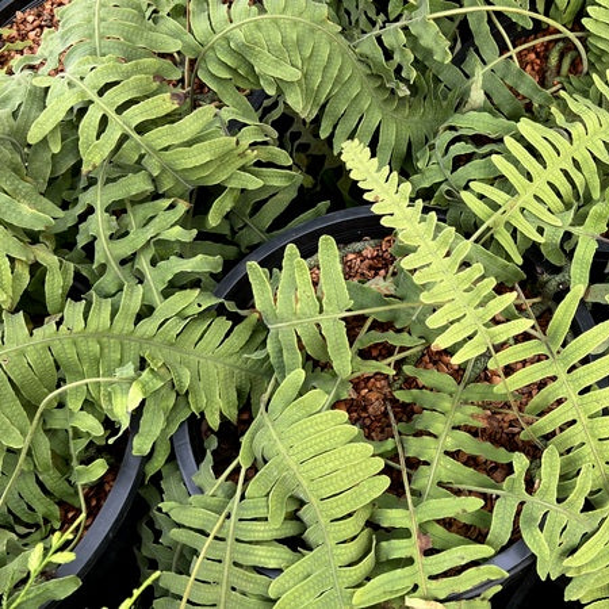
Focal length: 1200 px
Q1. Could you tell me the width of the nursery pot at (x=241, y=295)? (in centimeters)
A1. Side to side, the width of the nursery pot at (x=241, y=295) is about 28.5 centimeters.

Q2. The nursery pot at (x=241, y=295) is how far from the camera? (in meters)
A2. Seen from the camera, the nursery pot at (x=241, y=295) lies at a depth of 0.796 meters.

